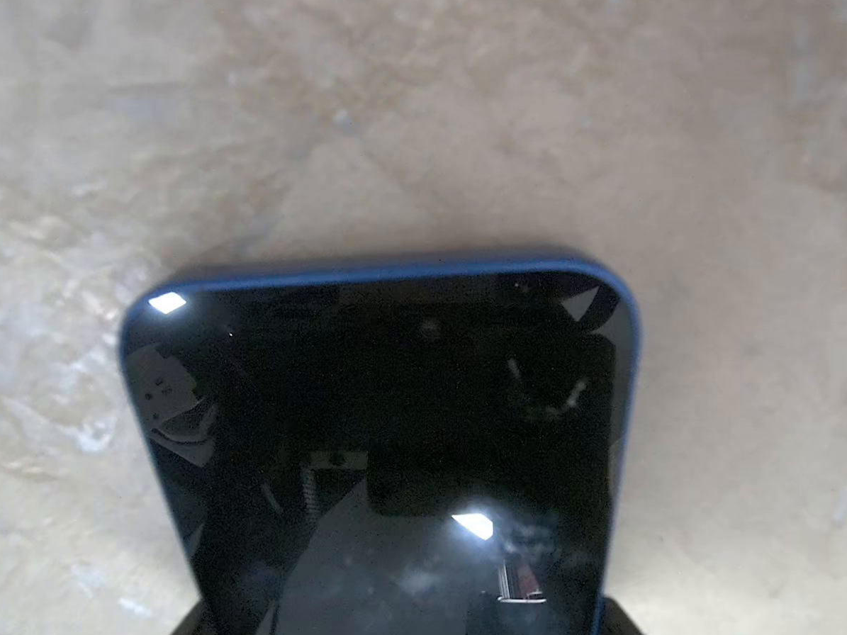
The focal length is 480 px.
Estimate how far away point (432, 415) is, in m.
0.067
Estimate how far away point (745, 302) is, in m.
0.070
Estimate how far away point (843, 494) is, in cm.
8.8
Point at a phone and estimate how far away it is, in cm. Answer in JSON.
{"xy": [381, 417], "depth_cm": 6.7}
